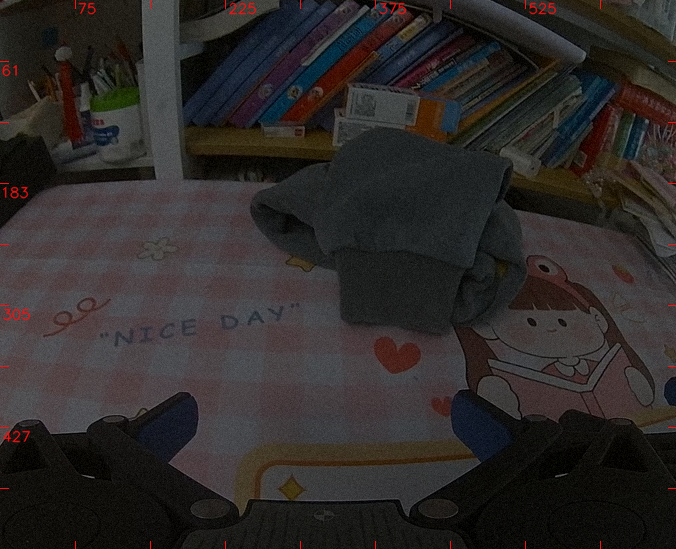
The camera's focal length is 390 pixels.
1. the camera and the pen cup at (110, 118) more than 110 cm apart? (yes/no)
No.
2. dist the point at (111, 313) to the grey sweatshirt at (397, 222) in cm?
23.5 cm.
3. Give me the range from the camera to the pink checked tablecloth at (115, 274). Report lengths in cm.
30.7 cm.
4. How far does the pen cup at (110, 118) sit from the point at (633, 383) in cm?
68.9 cm.
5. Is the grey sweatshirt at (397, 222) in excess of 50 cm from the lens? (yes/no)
No.
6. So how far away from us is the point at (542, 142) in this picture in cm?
53.4 cm.
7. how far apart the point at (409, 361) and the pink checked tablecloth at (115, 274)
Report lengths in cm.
25.9 cm.
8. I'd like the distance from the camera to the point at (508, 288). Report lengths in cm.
27.6 cm.
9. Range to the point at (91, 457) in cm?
7.1 cm.
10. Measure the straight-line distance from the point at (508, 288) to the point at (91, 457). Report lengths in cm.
28.0 cm.
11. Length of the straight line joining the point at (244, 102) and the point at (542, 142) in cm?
45.3 cm.
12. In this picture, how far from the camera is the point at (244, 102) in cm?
48.7 cm.
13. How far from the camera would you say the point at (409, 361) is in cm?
26.8 cm.
